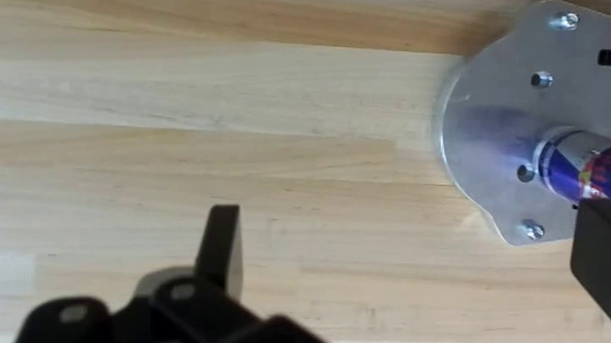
- Give the depth of the point at <126, 44> relative to the camera. (in cm) Leave out the unit.
= 43.6
- depth from camera for the point at <331, 163>
(in cm) Leave out the unit.
= 47.3
- Tell me the distance between the camera and the point at <555, 141>. (in cm) Leave out the unit.
= 46.8
- What's the camera's distance to the point at <488, 326> in cm? Leave out the unit.
= 52.1
- Check whether the distance from the camera to the point at <453, 240> exceeds 20 centimeters.
= yes
